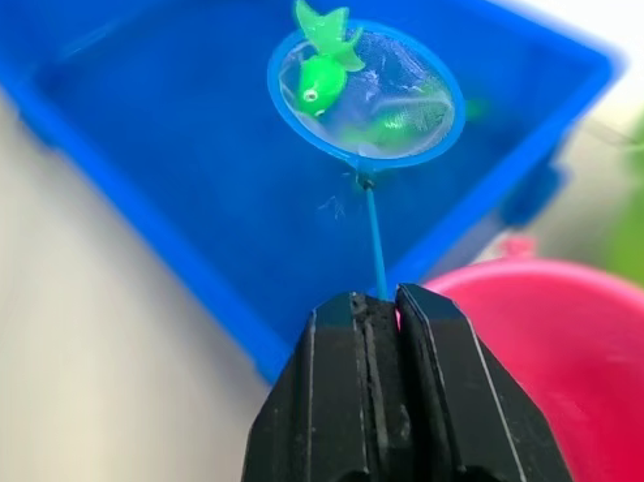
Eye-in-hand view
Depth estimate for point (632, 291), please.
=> about 15 centimetres
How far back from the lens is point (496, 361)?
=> about 6 centimetres
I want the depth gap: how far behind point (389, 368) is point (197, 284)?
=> about 12 centimetres
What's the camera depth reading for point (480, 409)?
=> about 6 centimetres
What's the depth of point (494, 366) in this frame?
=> about 6 centimetres
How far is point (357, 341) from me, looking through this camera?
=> about 7 centimetres
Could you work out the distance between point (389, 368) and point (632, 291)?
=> about 12 centimetres
